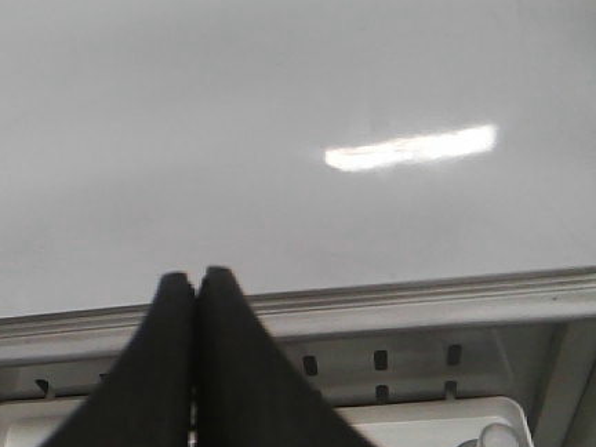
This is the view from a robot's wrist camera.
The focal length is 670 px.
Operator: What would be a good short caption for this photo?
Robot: Gripper facing a shiny white surface
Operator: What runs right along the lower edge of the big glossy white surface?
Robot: A silvery-grey trim strip
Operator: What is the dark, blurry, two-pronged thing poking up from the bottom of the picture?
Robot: It looks like the gripper's own dark fingers, seen close up and out of focus.
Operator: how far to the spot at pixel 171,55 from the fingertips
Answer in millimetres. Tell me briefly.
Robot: approx 178mm
